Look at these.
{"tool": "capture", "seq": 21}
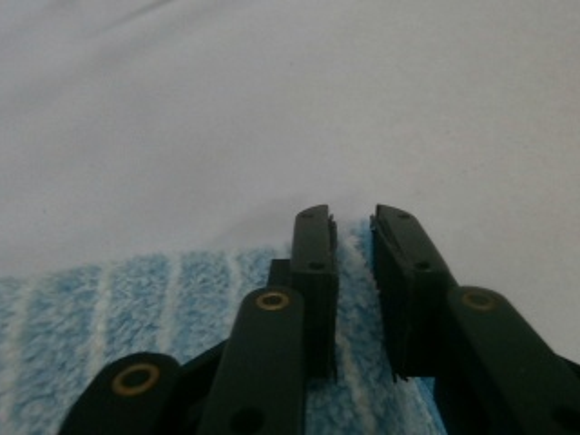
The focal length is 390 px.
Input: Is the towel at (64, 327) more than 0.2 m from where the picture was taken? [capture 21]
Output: No
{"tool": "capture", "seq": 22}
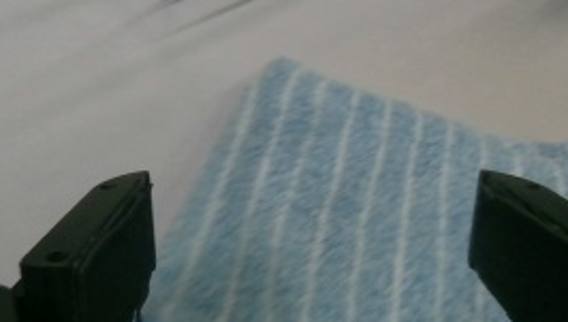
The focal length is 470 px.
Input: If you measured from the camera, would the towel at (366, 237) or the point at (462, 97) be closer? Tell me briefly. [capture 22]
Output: The towel at (366, 237) is nearer the lens.
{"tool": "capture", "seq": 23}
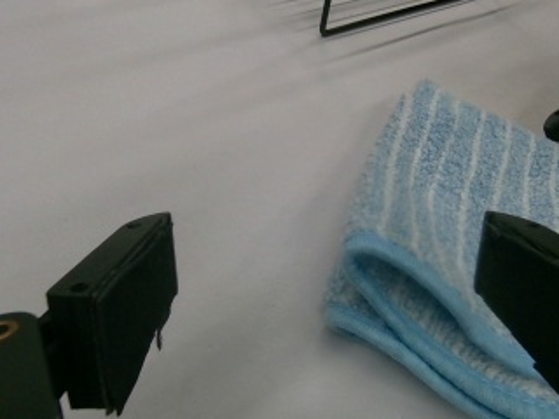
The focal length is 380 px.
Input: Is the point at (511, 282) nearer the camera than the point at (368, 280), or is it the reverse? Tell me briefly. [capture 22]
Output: The point at (511, 282) is closer to the camera.
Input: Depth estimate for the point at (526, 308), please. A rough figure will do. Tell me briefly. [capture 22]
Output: Roughly 0.09 m from the viewpoint.
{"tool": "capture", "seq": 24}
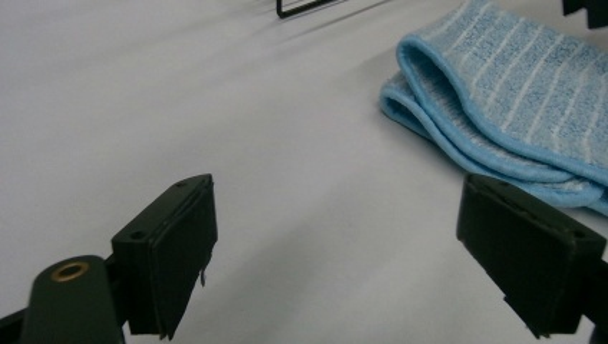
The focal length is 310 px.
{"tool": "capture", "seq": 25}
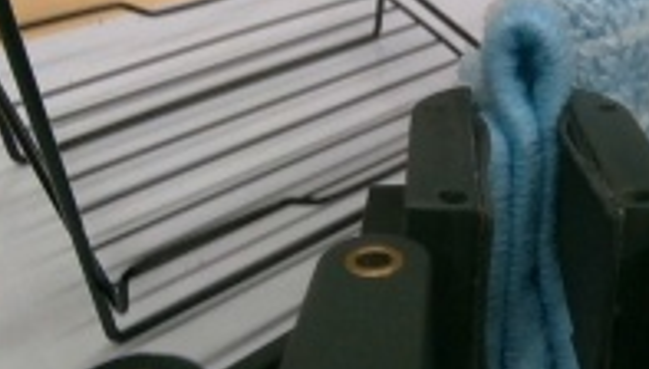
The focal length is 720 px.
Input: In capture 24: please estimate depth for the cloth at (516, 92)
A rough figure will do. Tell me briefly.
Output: Roughly 0.19 m.
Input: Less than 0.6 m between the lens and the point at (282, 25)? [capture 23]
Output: Yes
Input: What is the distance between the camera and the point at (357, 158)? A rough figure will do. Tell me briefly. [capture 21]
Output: About 0.13 m from the camera.
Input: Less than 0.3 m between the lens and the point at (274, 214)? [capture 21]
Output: Yes
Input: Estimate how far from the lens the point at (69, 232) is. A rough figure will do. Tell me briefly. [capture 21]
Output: Close to 0.11 m.
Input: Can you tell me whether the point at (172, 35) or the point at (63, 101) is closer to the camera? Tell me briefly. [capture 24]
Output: The point at (63, 101) is closer to the camera.
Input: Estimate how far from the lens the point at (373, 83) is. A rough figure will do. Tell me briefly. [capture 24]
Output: It's 0.22 m away.
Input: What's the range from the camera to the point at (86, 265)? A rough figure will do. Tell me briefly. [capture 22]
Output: The camera is 0.07 m from the point at (86, 265).
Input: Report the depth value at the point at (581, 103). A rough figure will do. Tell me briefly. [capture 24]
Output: I'd say 0.20 m.
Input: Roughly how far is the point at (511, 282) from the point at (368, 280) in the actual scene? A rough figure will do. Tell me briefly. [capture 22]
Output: About 0.09 m, straight-line.
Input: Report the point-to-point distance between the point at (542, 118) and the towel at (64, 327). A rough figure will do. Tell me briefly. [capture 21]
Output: The distance is about 0.17 m.
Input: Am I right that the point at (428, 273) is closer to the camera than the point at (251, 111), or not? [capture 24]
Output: Yes
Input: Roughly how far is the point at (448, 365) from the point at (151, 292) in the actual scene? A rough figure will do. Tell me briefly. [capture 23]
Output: I'd say 0.11 m.
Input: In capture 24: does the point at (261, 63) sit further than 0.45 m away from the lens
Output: No
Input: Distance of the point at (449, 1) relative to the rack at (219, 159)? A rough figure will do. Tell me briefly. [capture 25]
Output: approx 0.19 m
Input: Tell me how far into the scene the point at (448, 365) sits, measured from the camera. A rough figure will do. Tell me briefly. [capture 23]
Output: Its depth is about 0.14 m.
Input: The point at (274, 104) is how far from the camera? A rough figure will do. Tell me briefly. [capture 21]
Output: The point at (274, 104) sits about 0.13 m away.
